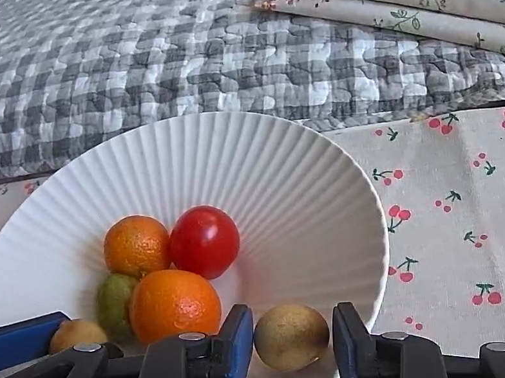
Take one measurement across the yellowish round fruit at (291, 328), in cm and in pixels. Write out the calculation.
Physical span: about 1.9 cm
Endpoints: (291, 304), (291, 371)
Apparent span = 371 - 304 = 67 px
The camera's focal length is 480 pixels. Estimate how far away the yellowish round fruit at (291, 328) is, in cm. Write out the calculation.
Distance = focal length * physical span / apparent span = 480 * 1.9 / 67 = 13.6 cm
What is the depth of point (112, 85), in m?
0.342
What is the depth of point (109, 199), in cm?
27.5
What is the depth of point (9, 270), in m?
0.231
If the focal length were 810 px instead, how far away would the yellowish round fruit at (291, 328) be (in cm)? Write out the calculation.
Distance = focal length * physical span / apparent span = 810 * 1.9 / 67 = 23.0 cm
